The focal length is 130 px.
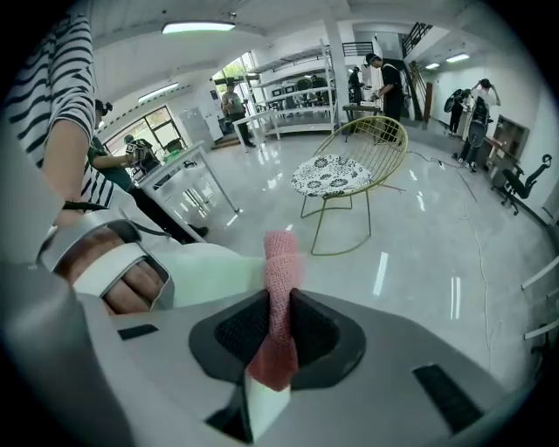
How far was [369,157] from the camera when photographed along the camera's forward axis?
5.037 feet

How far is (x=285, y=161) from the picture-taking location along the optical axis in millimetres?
1953

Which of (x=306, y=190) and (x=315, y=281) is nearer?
(x=306, y=190)

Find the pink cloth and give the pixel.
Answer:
[282, 261]

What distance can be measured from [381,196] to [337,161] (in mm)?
739

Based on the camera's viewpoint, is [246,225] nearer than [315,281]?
No

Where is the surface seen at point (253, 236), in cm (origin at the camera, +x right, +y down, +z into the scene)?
(-23.3, 9.6, 112.9)

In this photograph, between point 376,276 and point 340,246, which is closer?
point 376,276

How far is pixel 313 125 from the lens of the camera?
2.643m

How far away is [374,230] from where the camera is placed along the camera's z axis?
882mm

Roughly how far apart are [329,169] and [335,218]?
48.4cm

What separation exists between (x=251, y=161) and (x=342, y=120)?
81.98 inches

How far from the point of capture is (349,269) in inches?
29.91

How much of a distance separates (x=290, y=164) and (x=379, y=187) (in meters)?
1.226

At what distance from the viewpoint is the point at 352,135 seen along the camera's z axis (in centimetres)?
217.6

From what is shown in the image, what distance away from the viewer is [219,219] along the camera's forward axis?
1411mm

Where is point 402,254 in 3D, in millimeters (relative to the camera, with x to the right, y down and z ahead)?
(827, 200, 701)

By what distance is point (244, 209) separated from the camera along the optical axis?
55.76 inches
